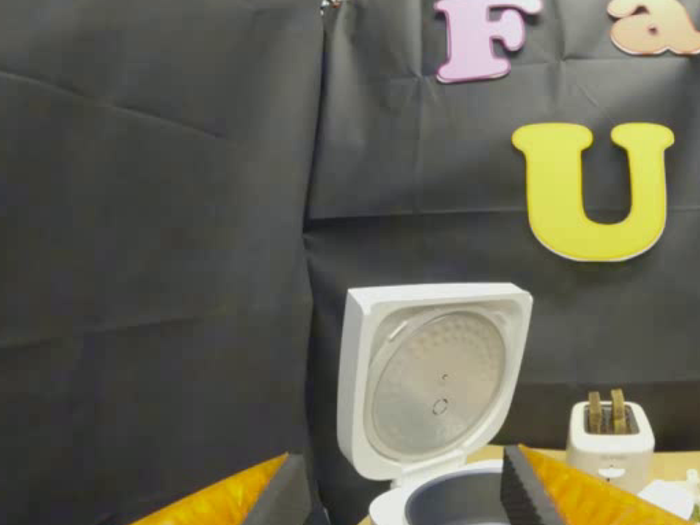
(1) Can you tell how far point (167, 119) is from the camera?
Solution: 747 mm.
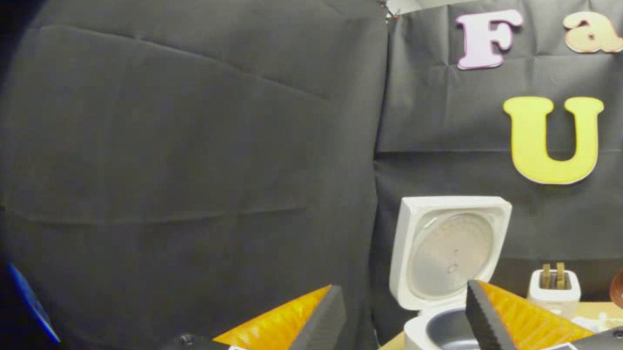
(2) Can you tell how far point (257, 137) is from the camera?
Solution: 758 mm.
